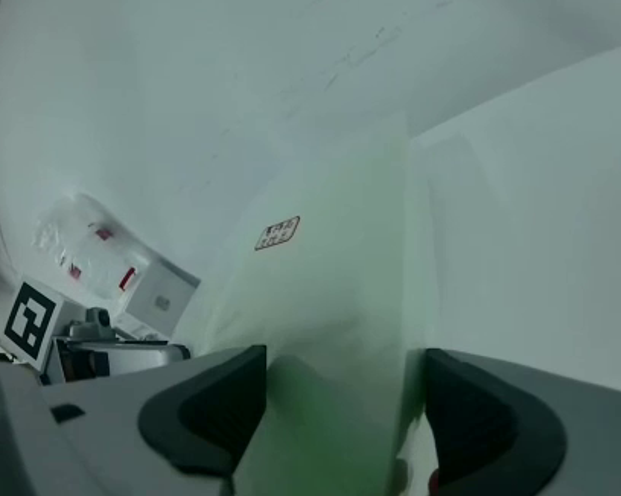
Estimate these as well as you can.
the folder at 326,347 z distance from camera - 10.1 cm.
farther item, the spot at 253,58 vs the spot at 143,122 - The spot at 143,122.
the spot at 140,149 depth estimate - 62.7 cm.
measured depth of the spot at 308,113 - 51.7 cm.
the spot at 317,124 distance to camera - 53.3 cm.
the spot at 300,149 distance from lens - 59.0 cm.
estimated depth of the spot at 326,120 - 52.5 cm.
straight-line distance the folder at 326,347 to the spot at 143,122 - 79.6 cm.
